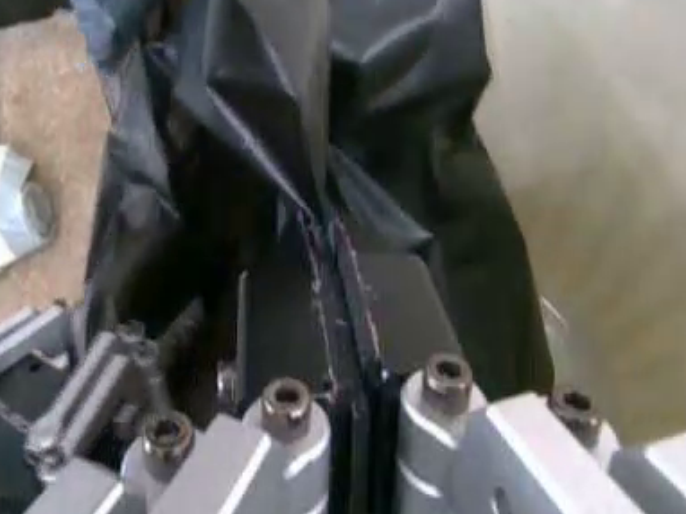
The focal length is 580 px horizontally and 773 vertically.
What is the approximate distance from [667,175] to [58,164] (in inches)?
19.74

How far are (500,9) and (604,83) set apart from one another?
0.150 ft

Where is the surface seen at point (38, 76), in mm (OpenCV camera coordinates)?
(-319, -143, 564)

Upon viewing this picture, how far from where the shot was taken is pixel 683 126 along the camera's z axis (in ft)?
0.754

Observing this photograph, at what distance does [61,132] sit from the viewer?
21.47 inches

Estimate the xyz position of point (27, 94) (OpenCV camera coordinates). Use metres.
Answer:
(-0.330, -0.128, 0.562)

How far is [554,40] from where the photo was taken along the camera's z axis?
239mm

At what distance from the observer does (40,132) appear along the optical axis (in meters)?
0.549

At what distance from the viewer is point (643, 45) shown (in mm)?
220

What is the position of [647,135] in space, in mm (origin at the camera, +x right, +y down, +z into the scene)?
(117, -36, 245)

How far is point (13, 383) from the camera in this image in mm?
174

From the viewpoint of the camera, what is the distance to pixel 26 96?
561 mm

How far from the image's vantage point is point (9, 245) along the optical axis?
493 mm

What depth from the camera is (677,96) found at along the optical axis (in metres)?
0.224
